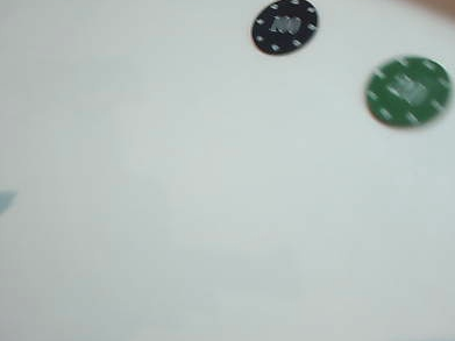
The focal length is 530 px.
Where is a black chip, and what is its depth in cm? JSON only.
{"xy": [285, 26], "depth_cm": 30.8}
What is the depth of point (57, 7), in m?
0.397
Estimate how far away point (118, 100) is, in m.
0.329
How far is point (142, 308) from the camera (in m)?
0.256
